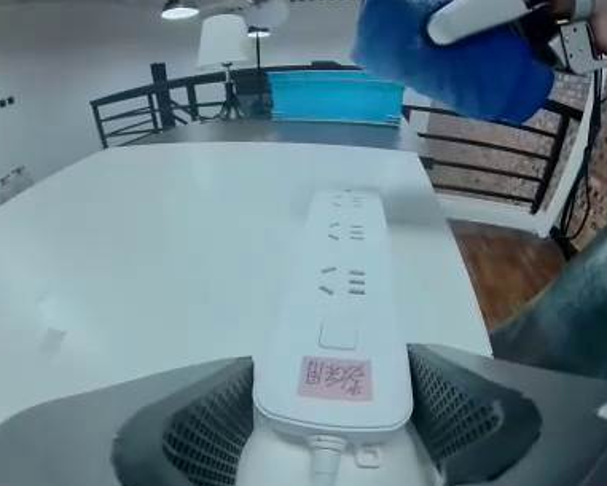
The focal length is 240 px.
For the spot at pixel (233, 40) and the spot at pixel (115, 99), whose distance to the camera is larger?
spot at pixel (115, 99)
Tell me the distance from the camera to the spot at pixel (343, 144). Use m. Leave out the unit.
0.44
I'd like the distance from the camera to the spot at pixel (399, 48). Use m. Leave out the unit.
0.13
